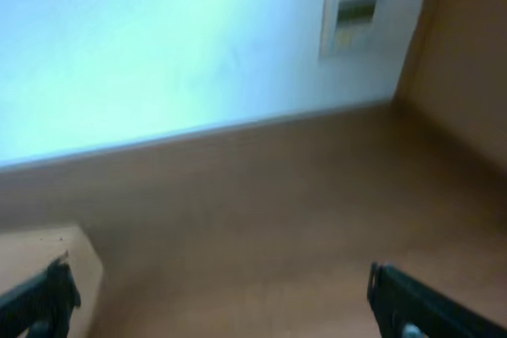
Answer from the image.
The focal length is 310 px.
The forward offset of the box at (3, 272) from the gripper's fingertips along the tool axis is 19 cm.
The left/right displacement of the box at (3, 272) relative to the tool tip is 26 cm to the left.
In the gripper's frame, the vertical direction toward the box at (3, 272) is down.
